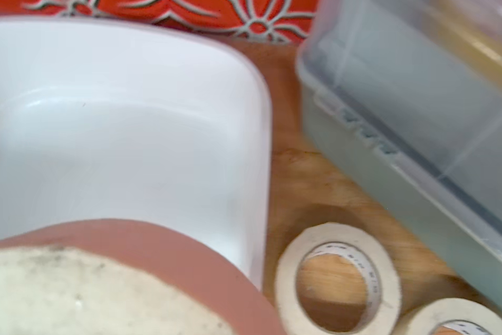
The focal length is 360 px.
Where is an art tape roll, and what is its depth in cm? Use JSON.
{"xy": [332, 238], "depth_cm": 34.2}
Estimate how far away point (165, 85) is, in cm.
39.6
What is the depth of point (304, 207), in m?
0.390
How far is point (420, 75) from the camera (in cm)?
24.5
